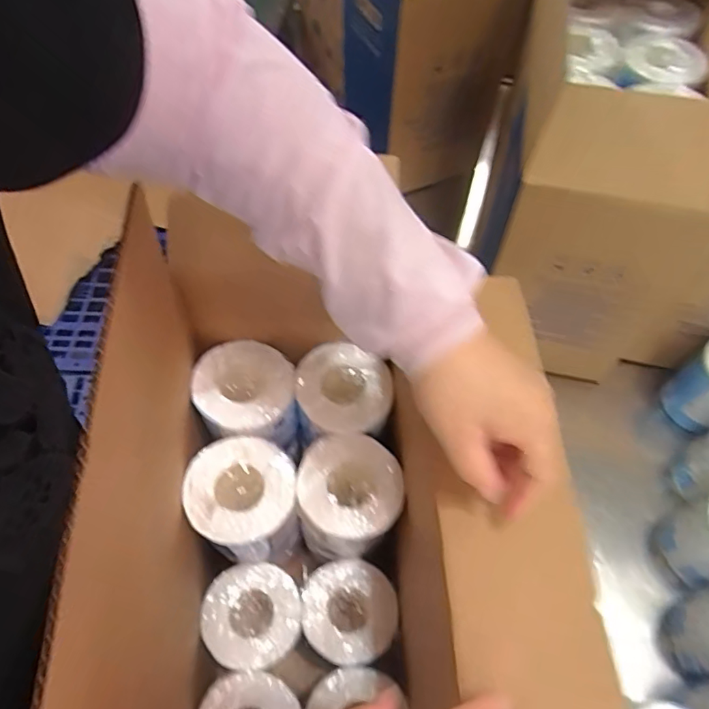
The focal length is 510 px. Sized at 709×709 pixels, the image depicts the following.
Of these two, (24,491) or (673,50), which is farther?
(673,50)

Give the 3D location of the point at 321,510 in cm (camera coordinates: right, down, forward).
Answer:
(-2.9, 14.0, 44.1)

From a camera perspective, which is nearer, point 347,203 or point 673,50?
point 347,203

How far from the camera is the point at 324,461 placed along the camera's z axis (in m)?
0.47

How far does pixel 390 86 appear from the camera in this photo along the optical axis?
83.2 cm

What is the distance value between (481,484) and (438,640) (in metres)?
0.22

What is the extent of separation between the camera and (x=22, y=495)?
191 millimetres

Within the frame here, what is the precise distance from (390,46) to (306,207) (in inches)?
23.67

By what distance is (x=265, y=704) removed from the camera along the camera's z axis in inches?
17.40

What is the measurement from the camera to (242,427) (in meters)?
0.48

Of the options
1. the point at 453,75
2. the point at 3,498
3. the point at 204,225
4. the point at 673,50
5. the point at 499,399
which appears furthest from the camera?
the point at 453,75

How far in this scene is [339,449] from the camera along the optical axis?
1.572 ft

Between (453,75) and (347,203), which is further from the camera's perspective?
(453,75)

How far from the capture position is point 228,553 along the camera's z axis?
1.679 ft

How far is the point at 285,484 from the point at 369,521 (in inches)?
3.23

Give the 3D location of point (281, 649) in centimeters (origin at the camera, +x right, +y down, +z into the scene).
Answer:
(-7.1, 28.9, 47.6)

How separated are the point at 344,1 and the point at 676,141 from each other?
0.55 meters

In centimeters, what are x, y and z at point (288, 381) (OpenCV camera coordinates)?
(-6.5, 2.9, 50.9)

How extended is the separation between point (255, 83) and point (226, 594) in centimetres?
44.5

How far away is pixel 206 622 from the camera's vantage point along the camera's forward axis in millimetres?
482

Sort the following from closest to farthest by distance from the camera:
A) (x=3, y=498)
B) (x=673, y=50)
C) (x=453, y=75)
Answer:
1. (x=3, y=498)
2. (x=673, y=50)
3. (x=453, y=75)

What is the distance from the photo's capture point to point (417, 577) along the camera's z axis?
464 millimetres
